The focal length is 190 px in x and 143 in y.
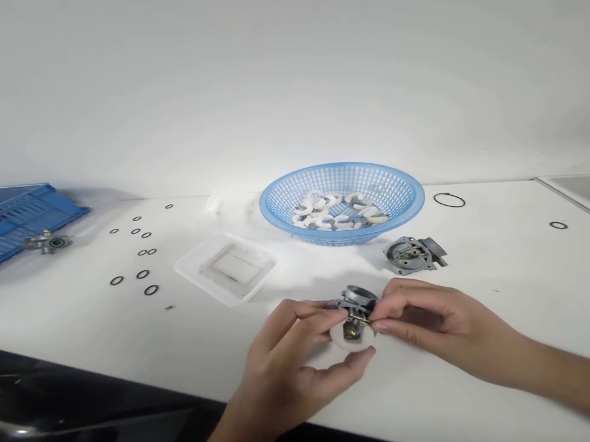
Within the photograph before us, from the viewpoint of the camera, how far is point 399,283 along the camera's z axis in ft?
0.73

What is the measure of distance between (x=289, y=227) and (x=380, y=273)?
0.557ft

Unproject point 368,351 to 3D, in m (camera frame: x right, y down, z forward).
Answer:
(0.072, 0.168, 0.190)

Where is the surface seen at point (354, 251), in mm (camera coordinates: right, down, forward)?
(105, 71, 343)

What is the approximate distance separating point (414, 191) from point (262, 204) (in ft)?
0.84

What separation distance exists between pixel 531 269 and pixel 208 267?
53.0 cm

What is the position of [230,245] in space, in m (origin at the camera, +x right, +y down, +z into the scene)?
(-0.135, 0.068, 0.407)

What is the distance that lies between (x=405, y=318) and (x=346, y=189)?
1.138 feet

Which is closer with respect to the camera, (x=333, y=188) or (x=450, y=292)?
(x=450, y=292)

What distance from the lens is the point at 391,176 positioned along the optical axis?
37.7 cm

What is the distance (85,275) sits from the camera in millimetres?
419

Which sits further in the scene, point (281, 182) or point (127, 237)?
point (127, 237)

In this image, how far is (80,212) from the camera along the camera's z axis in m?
0.65

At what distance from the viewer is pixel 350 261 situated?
0.33 meters

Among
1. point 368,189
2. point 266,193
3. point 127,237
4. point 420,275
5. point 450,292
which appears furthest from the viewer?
point 127,237

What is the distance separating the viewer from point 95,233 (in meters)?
0.55

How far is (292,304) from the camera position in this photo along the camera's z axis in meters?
0.20

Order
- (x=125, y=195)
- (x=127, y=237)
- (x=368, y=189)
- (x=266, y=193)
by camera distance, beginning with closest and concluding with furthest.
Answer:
1. (x=266, y=193)
2. (x=368, y=189)
3. (x=127, y=237)
4. (x=125, y=195)

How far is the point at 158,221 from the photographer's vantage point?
0.54m

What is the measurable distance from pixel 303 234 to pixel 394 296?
14.7 centimetres

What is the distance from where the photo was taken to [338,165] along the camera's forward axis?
1.438 ft

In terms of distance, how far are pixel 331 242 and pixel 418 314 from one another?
163 mm
